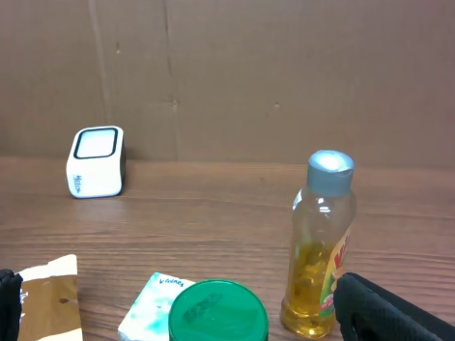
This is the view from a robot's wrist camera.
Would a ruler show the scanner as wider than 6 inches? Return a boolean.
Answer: False
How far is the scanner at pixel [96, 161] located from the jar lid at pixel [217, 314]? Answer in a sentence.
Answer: The segment joining the scanner and the jar lid has a length of 14.6 inches.
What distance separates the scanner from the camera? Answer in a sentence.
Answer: From where the picture was taken, the scanner is about 20.4 inches away.
